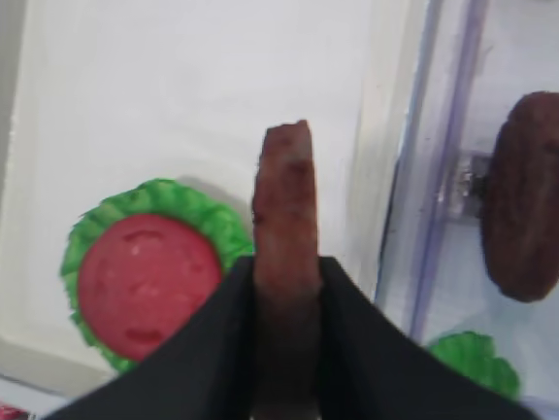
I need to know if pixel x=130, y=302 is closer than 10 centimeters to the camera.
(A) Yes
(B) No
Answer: B
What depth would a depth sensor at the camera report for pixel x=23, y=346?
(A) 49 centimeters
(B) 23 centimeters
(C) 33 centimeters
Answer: C
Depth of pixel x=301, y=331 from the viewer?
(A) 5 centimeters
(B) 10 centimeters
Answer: B
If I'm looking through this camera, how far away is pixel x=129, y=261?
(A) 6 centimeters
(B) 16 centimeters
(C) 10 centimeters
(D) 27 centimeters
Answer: D
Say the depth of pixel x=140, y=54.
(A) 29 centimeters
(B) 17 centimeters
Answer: A
